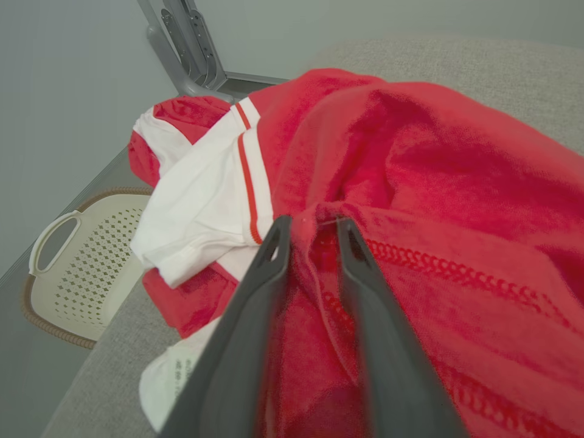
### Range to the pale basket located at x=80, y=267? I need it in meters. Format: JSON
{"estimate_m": 0.539}

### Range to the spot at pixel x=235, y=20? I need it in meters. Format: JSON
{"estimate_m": 0.689}

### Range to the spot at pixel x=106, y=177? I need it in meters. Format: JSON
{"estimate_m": 0.673}

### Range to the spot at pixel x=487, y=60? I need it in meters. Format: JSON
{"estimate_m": 0.231}

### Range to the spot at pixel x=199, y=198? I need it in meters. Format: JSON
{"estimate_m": 0.164}

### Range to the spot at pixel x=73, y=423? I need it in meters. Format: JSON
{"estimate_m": 0.161}

